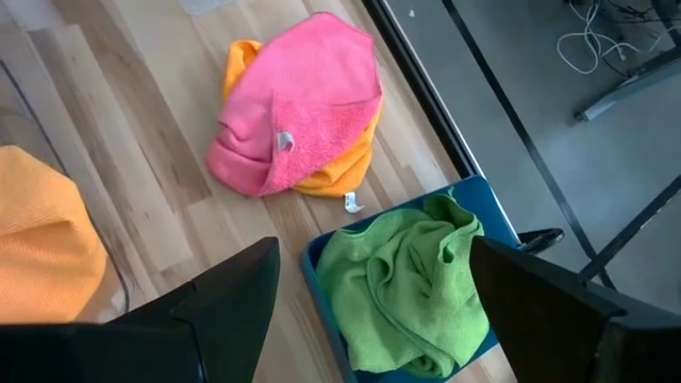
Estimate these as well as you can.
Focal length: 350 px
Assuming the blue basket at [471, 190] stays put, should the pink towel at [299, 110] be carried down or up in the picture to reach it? down
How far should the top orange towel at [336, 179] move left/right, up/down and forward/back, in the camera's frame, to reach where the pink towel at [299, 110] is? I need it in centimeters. 4 cm left, 8 cm up and 3 cm back
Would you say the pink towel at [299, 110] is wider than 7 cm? yes
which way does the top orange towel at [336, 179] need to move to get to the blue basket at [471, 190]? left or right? right
